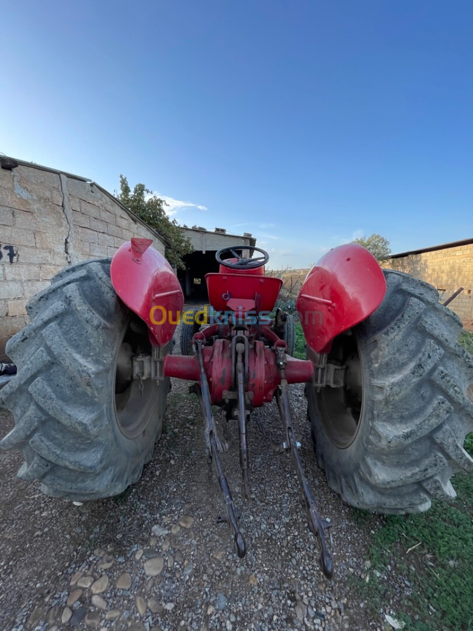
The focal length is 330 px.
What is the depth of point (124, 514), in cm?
181.2
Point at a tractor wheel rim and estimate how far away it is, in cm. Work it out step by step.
Pixel: (131, 388)
Opposite edges: (130, 322), (134, 438)
Apparent size = √((134 - 130)² + (438 - 322)²) = 116 px
Physical size ≈ 75.1 cm
Depth = focal length × physical size / apparent size = 330 × 75.1 / 116 = 213.6 cm
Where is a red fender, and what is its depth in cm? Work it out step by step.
Pixel: (338, 294)
Opposite edges: (307, 342), (368, 251)
Apparent size = √((368 - 307)² + (342 - 251)²) = 110 px
Physical size ≈ 55.9 cm
Depth = focal length × physical size / apparent size = 330 × 55.9 / 110 = 167.7 cm
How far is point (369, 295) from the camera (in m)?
1.518
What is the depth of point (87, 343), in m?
1.483
